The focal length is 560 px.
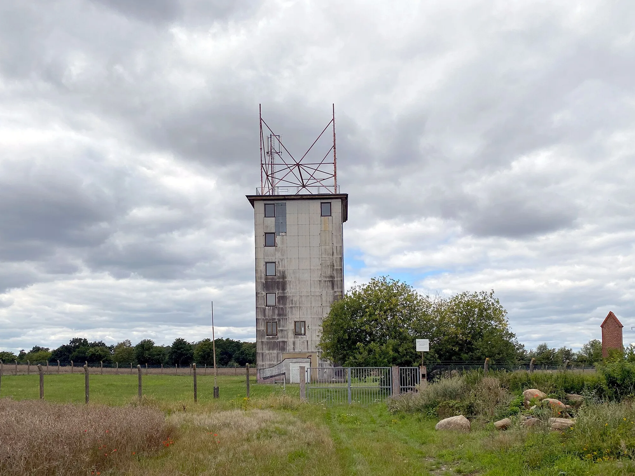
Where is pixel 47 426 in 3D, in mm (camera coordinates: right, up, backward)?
(-5660, -3966, -11652)

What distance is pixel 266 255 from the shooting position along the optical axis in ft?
193

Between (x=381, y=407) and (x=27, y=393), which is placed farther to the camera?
(x=27, y=393)

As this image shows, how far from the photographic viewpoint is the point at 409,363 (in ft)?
112

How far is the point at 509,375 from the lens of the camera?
883 inches

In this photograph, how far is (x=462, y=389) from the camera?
843 inches

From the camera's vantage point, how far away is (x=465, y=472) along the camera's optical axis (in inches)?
471

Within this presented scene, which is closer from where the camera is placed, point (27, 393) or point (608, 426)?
point (608, 426)

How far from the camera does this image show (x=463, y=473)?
11.9 m

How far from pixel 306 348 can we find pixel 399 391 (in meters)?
30.9

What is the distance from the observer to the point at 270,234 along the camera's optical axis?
5935 centimetres

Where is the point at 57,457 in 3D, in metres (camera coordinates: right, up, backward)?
(-5.00, -4.22, -10.66)

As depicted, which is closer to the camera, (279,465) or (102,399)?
(279,465)

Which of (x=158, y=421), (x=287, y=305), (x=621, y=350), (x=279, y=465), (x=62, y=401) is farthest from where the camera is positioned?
(x=287, y=305)

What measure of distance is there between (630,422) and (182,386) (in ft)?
125

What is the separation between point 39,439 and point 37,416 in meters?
2.70

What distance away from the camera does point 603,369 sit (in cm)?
1835

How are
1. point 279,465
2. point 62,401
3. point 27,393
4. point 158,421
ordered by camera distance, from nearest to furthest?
point 279,465, point 158,421, point 62,401, point 27,393

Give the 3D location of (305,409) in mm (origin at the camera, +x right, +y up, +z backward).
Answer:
(-492, -6978, -22652)

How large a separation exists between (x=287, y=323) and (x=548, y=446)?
1830 inches

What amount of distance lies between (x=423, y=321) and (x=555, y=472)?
25.7m

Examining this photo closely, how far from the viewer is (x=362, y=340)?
37.0 metres

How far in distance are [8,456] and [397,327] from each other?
91.9ft
